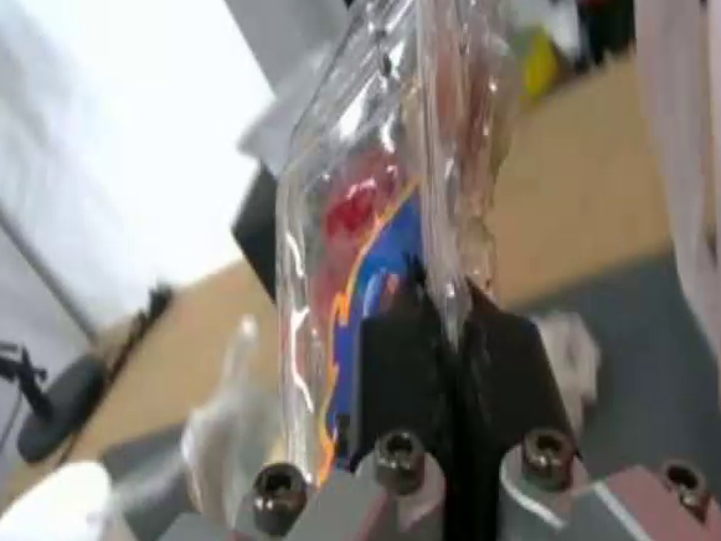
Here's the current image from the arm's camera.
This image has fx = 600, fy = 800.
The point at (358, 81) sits 6.0 inches from the camera.
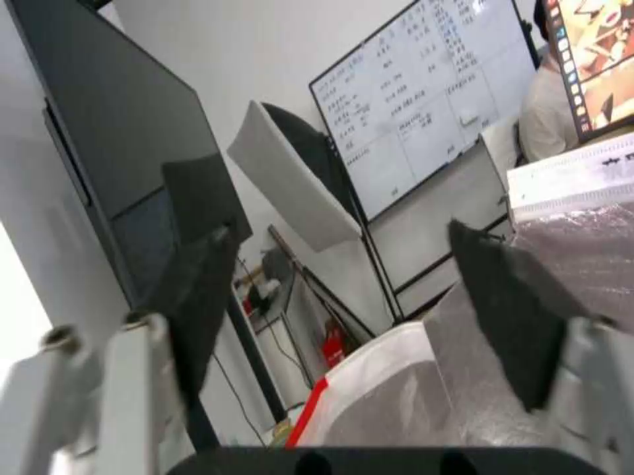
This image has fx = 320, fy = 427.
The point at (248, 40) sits 112.8 inches from the camera.
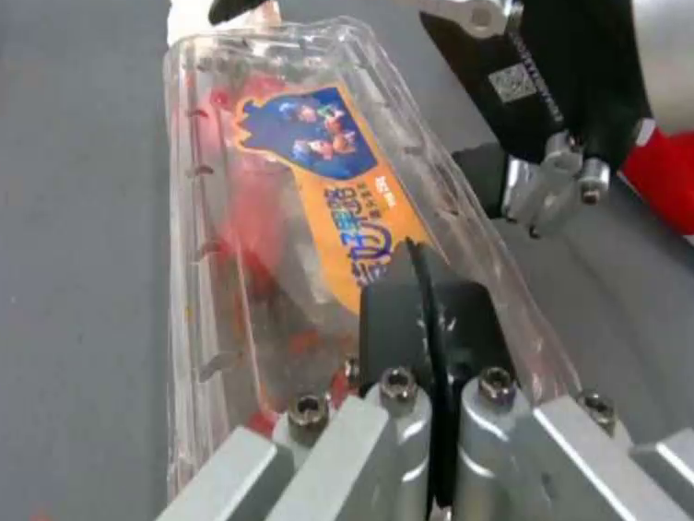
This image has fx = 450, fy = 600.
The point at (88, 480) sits 4.9 inches from the camera.
